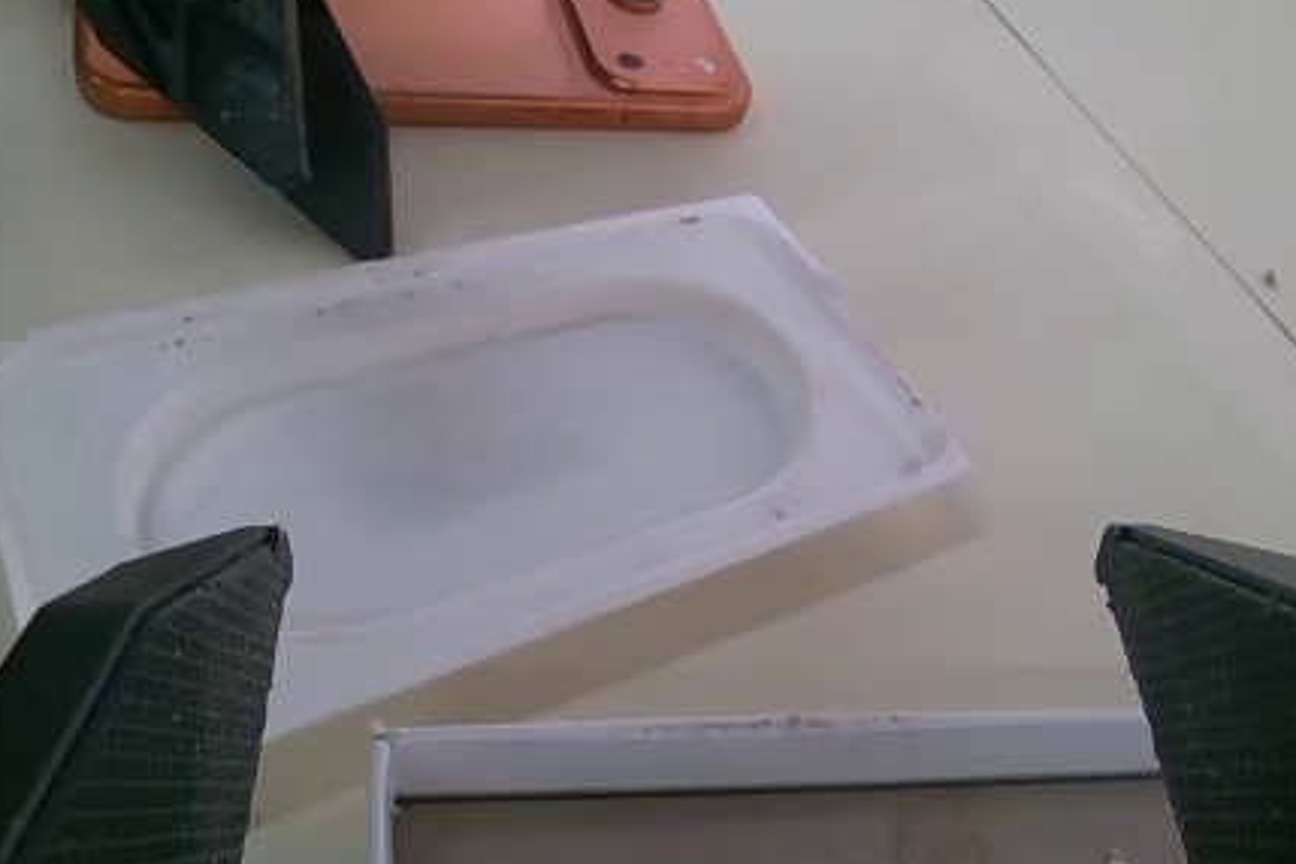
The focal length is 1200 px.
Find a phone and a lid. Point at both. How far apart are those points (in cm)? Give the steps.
Phone: pixel (496, 31), depth ≈ 29.7 cm
Lid: pixel (502, 439), depth ≈ 22.2 cm
Gap in the image plane ≈ 10.5 cm
Depth gap = 29.7 - 22.2 = 7.5 cm
Straight-line distance = √(gap in the image plane² + depth gap²) = √(10.5² + 7.5²) = 12.9 cm
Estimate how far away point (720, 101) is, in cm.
29.8
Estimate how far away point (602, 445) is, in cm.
22.6
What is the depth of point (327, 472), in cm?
20.9
